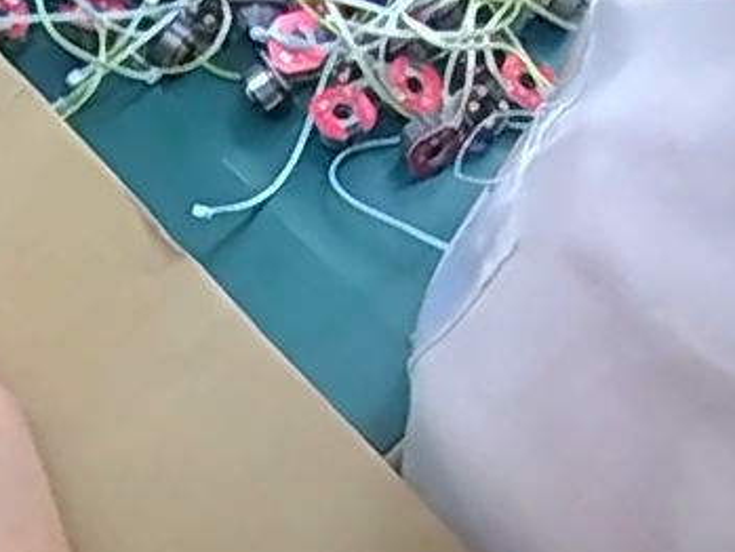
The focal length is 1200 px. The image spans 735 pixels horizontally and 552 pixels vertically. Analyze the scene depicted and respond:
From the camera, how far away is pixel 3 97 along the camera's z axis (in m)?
0.318

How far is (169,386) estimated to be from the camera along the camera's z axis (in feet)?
0.867

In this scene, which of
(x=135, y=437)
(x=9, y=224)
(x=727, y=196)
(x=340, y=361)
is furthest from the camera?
(x=340, y=361)

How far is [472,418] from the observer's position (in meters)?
0.253

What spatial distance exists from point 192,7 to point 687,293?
0.861ft

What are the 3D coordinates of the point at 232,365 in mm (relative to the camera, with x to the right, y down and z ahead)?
(-30, 20, 266)

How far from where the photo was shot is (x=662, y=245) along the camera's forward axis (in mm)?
176

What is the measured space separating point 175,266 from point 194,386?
0.105 ft

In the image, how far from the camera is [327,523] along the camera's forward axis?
0.831ft

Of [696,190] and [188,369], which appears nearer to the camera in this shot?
[696,190]

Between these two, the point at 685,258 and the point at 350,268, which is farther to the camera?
the point at 350,268

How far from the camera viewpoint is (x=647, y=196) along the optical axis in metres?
0.181

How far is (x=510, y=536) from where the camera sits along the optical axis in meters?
0.260

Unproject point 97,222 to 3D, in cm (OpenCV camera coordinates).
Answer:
(-6.6, -1.3, 29.2)

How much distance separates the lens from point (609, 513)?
0.701 ft

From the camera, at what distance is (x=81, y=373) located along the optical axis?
268 mm

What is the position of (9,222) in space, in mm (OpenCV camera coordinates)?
(-90, -14, 298)

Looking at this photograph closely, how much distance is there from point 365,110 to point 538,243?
182 mm

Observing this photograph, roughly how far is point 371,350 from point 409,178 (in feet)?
0.208

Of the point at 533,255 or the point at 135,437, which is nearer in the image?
the point at 533,255

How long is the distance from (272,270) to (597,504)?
176mm

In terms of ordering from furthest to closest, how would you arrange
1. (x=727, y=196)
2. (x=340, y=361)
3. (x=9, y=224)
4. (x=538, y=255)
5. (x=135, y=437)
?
(x=340, y=361) > (x=9, y=224) > (x=135, y=437) > (x=538, y=255) > (x=727, y=196)
